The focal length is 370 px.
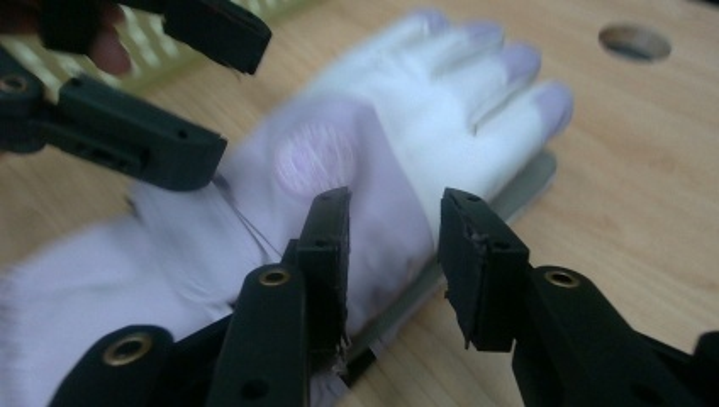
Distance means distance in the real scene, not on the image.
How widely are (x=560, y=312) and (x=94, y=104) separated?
0.101 metres

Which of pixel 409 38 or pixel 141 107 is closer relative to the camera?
pixel 141 107

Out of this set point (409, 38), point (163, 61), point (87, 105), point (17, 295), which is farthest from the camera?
point (163, 61)

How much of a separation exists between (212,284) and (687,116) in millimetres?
296

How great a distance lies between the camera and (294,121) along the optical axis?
0.420 ft

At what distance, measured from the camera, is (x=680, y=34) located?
0.922 feet

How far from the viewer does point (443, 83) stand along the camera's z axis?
0.146 meters

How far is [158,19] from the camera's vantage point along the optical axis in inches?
9.61

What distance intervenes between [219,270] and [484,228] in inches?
2.68

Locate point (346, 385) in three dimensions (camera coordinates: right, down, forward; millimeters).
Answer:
(-5, 75, 152)

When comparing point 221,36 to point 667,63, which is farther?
point 667,63

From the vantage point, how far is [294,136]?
0.116 metres

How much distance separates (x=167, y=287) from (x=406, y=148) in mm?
83

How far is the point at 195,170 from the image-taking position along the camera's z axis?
0.090m

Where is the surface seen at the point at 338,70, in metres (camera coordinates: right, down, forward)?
(-0.009, -0.059, 0.162)

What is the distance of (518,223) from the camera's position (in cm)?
19.6

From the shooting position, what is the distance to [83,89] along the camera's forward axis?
0.082 metres

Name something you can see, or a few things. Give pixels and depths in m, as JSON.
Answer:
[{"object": "glove", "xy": [407, 109], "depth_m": 0.135}]
